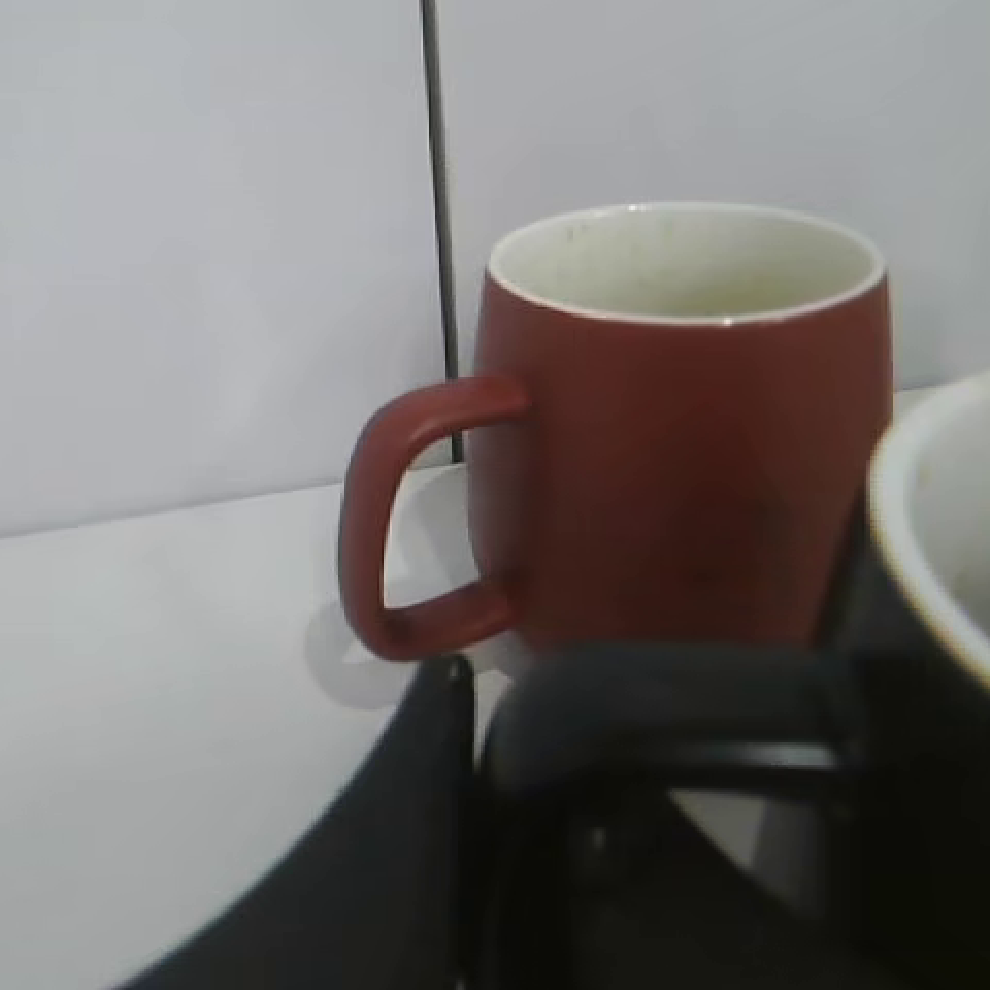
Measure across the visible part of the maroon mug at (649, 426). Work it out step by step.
True size ≈ 10.3 cm
Edges: (360, 439), (889, 417)
Apparent size = √((889 - 360)² + (439 - 417)²) = 529 px
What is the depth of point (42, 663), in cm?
22.8
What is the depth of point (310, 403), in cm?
28.7
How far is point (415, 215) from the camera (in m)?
0.273
